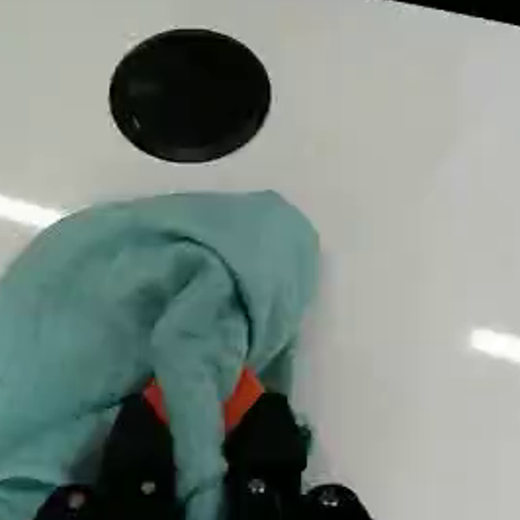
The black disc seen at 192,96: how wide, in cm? 9.0 cm
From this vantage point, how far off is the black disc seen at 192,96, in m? 0.258 m
